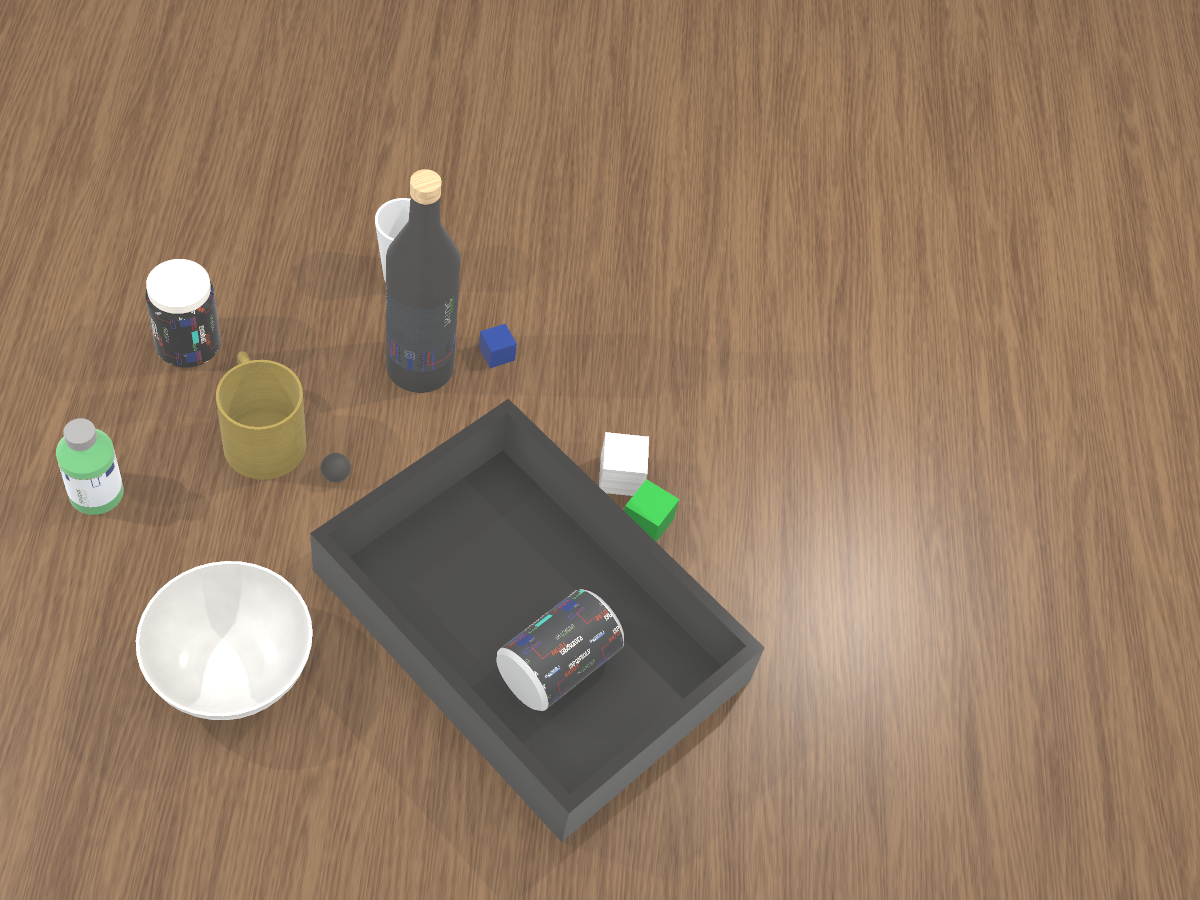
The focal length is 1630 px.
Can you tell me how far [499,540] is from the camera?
1.714m

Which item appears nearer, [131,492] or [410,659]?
[410,659]

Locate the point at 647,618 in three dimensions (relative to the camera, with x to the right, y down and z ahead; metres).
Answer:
(0.049, 0.173, 1.682)

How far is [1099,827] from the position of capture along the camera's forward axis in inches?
63.48

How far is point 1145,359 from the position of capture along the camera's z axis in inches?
76.85

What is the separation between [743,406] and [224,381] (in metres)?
0.574

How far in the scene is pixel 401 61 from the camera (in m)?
2.089

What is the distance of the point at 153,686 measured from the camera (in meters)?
1.516

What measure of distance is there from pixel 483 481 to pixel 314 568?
20.6 centimetres

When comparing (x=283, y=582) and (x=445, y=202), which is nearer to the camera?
(x=283, y=582)

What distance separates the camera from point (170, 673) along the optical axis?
1.576 meters

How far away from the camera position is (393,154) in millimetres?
2000

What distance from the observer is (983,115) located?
7.063ft

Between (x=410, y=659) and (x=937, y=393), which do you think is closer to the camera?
(x=410, y=659)

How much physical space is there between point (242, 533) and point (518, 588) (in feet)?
0.954

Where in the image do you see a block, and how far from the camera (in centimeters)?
[623,463], 173.1 centimeters

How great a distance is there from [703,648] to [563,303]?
0.463 m

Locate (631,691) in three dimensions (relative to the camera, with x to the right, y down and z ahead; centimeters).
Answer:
(3.2, 24.1, 163.5)
